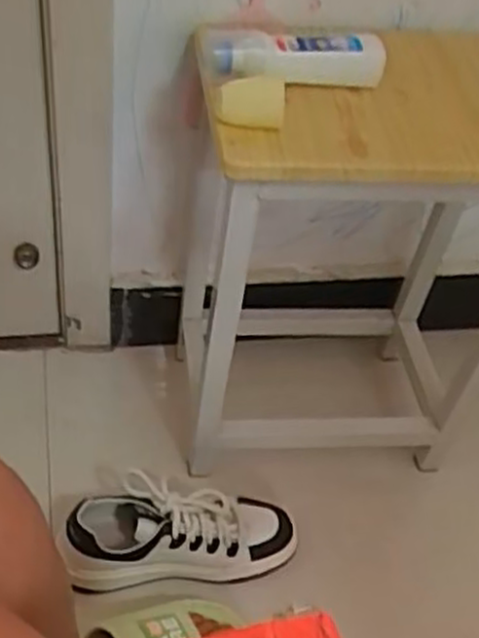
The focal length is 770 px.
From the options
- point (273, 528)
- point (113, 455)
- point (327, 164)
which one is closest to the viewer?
point (327, 164)

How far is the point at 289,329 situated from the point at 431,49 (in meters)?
0.41

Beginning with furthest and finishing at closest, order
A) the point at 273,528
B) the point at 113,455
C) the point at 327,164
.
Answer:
the point at 113,455 → the point at 273,528 → the point at 327,164

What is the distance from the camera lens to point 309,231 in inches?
38.54

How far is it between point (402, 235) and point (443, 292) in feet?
0.44

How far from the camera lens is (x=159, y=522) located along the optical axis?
75.9 cm

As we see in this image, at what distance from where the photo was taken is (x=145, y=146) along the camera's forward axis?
0.91m

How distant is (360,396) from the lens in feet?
3.61

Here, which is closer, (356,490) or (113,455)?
(356,490)

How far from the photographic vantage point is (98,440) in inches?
42.33

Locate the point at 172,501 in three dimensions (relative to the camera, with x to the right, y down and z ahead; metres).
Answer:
(-0.068, 0.186, 0.770)

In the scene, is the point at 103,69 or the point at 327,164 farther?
the point at 103,69

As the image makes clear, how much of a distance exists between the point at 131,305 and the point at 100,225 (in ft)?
0.36

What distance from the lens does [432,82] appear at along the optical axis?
700 mm

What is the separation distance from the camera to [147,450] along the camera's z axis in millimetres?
1071

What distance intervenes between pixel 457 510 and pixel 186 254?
46.9 cm

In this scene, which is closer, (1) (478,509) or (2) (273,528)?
(2) (273,528)

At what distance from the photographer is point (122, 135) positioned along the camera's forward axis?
92.5 centimetres

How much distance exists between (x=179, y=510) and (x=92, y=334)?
0.36m

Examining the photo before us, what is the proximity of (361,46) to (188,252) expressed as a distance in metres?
0.36

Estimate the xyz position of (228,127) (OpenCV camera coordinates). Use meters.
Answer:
(-0.010, -0.153, 0.641)

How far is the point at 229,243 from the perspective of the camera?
695mm

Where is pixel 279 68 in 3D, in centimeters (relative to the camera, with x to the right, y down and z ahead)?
(3.2, -20.8, 67.5)
